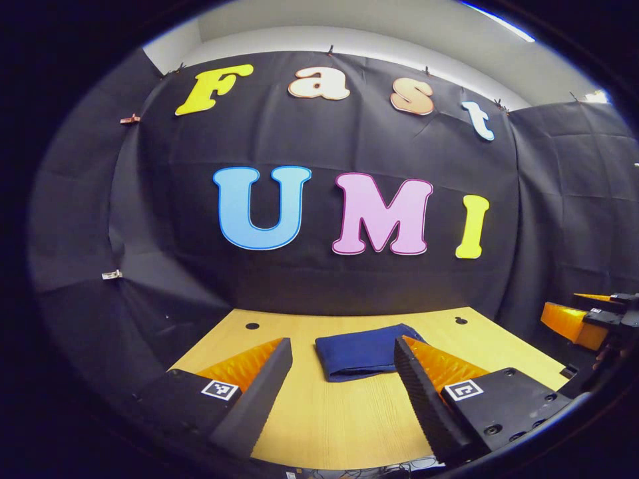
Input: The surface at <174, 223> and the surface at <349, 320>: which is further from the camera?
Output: The surface at <349, 320>
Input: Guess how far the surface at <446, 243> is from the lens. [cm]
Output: Roughly 74.5 cm
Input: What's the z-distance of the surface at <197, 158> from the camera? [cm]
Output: Roughly 63.6 cm
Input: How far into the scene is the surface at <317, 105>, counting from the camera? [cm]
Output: Roughly 66.0 cm
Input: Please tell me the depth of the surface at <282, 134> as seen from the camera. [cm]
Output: Roughly 66.2 cm
